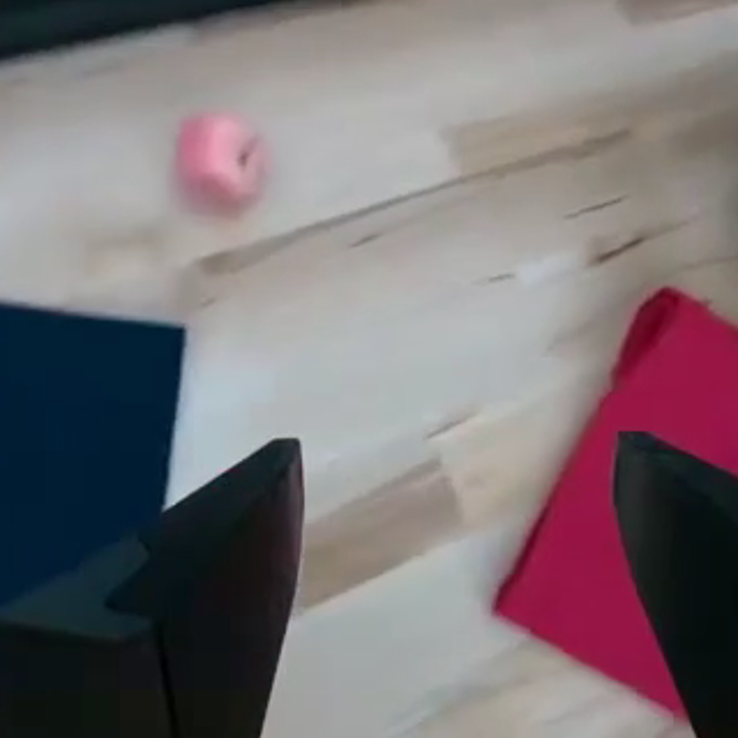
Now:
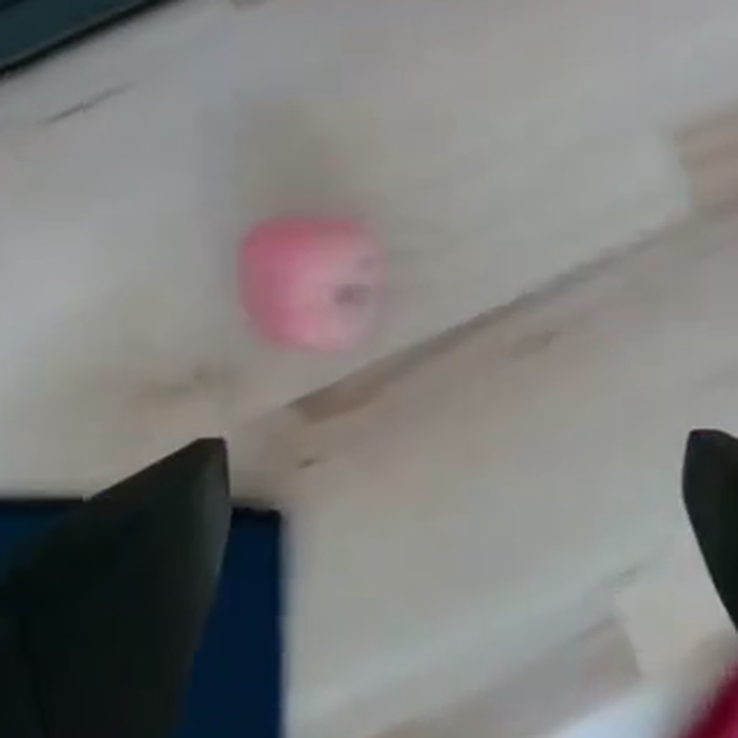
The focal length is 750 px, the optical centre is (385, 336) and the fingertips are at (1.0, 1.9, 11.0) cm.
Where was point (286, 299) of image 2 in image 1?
[204, 152]
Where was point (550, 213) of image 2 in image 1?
[370, 165]
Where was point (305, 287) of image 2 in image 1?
[219, 138]
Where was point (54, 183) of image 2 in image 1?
[66, 109]
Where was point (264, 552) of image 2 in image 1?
[171, 353]
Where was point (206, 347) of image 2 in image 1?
[146, 217]
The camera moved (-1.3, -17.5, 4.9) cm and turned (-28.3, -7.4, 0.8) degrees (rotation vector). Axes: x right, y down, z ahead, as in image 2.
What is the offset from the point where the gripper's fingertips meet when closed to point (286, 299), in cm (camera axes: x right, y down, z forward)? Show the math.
In image 1: (204, 152)
Lens distortion: small
Without the rotation = (204, 152) rotated by (28.3, 7.4, -0.8) degrees = (261, -325)
Disparity in y = -325 - 299 = -624 px
Pixels from centre = -325 - 336 = -661 px
Depth = (focal length · move down - pixels from centre · move ahead) / disparity = (750 · (-17.5) - (-661) · 4.9) / (-624) = (-13125 - (-3238.9)) / (-624) = -9886.1 / (-624) = 15.8 cm
Right of the camera = (x - centre x) · depth / focal length = (286 - 385) · 15.8 / 750 = -2.1 cm
Down from the camera = (y - centre y) · depth / focal length = (299 - 336) · 15.8 / 750 = -0.8 cm
From the fingertips = (right, down, depth) - fingertips = (-2.1, -0.8, 15.8) - (1.0, 1.9, 11.0) = (-3.1, -2.7, 4.8) cm
Would the fingertips close on that exact spot? no
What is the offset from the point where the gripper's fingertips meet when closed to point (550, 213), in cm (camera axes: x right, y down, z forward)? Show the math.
In image 1: (370, 165)
Lens distortion: small
Without the rotation = (370, 165) rotated by (28.3, 7.4, -0.8) degrees = (473, -323)
Disparity in y = -323 - 213 = -536 px
Pixels from centre = -323 - 336 = -659 px
Depth = (focal length · move down - pixels from centre · move ahead) / disparity = (750 · (-17.5) - (-659) · 4.9) / (-536) = (-13125 - (-3229.1)) / (-536) = -9895.9 / (-536) = 18.5 cm
Right of the camera = (x - centre x) · depth / focal length = (550 - 385) · 18.5 / 750 = 4.1 cm
Down from the camera = (y - centre y) · depth / focal length = (213 - 336) · 18.5 / 750 = -3.0 cm
From the fingertips = (right, down, depth) - fingertips = (4.1, -3.0, 18.5) - (1.0, 1.9, 11.0) = (3.1, -4.9, 7.5) cm
Would the fingertips close on that exact spot? no
